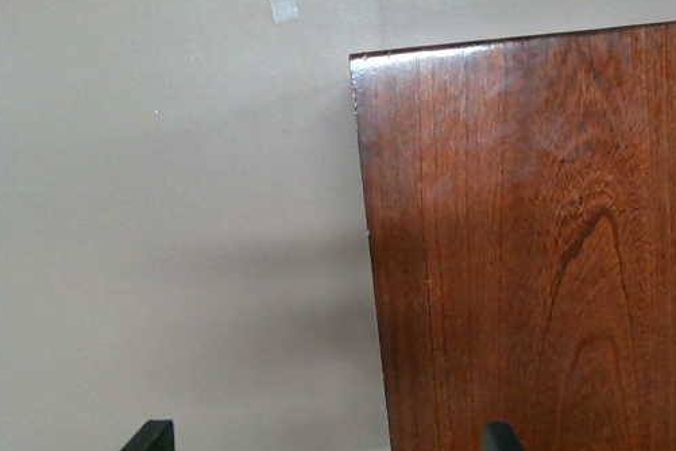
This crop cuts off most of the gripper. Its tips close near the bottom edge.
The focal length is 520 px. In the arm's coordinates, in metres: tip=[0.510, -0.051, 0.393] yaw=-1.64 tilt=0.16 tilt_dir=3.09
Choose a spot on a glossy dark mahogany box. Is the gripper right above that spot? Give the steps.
Glossy dark mahogany box: at (556, 176)
Going straight down, the gripper lands at: (350, 201)
Offset right in the image ≈ 0.139 m
Offset up in the image ≈ 0.052 m
Image right, in the arm's axes = (cos(yaw), sin(yaw)) = (cos(-1.64), sin(-1.64)) = (-0.069, -0.998)
Image up, in the arm's axes = (-sin(yaw), cos(yaw)) = (0.998, -0.069)
Move = offset right × image right + offset up × image up = 0.139 × (-0.069, -0.998) + 0.052 × (0.998, -0.069) = (0.042, -0.142) m
Target = tip + move = (0.510, -0.051) + (0.042, -0.142) = (0.552, -0.193) m
Length of the move = √(0.042² + (-0.142)²) = 0.148 m
Lined up (within 0.02 m)? 0.148 ≥ 0.02, so no
